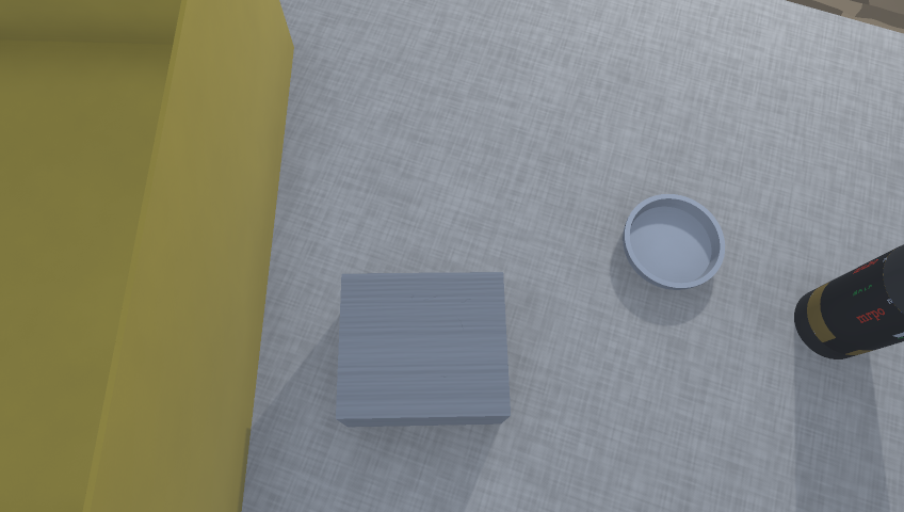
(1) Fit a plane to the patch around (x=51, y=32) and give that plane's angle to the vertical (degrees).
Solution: About 0°.
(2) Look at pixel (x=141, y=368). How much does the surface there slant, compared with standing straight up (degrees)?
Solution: About 0°.
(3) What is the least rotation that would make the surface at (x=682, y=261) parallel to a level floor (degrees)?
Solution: About 0°.
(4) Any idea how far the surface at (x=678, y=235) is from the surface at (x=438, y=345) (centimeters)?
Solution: About 18.7cm.
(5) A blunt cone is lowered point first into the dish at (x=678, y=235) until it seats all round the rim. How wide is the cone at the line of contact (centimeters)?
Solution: About 5.9cm.
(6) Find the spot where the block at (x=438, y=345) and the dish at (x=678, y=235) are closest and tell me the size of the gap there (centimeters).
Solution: About 8.9cm.
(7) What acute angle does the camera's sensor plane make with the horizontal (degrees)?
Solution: About 20°.
